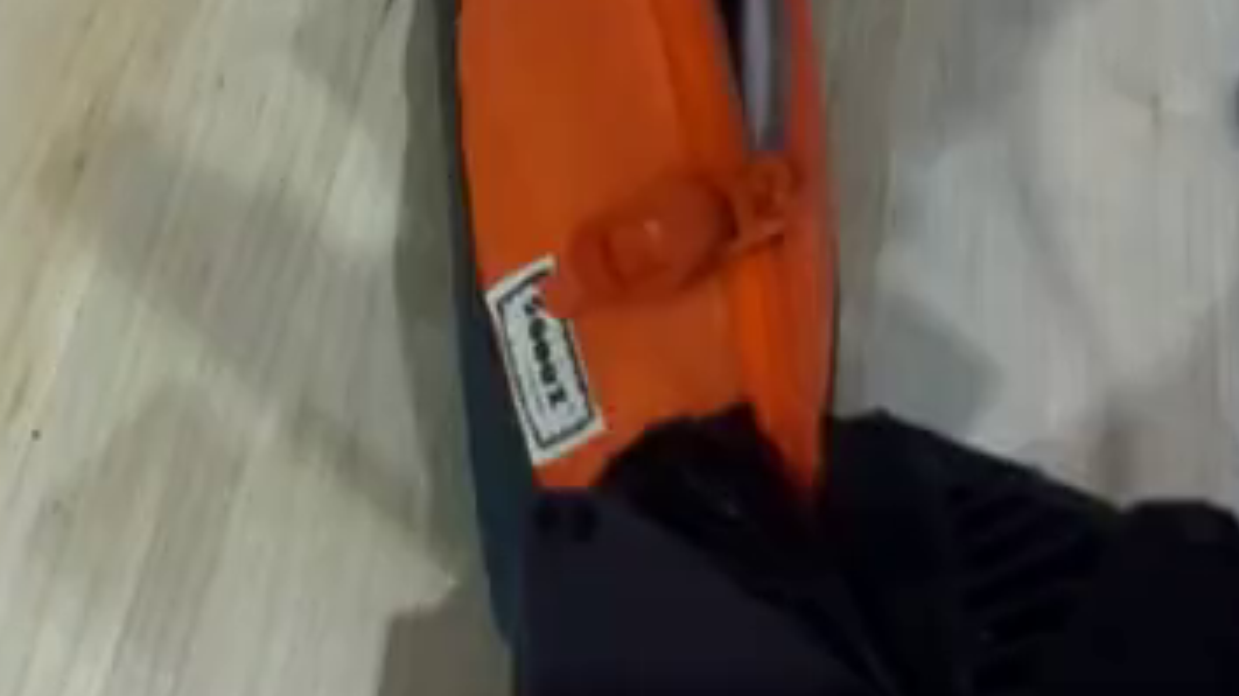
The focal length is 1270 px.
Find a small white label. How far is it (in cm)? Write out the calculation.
Position in the image: (554, 400)
Opposite edges: (517, 275), (569, 449)
Apparent size = sqrt((569 - 517)^2 + (449 - 275)^2) = 182 px
Actual size ≈ 3.1 cm
Depth = focal length * actual size / apparent size = 1270 * 3.1 / 182 = 21.6 cm
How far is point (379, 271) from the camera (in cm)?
30.0
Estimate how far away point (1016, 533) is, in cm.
16.5
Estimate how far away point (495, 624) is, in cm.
27.2
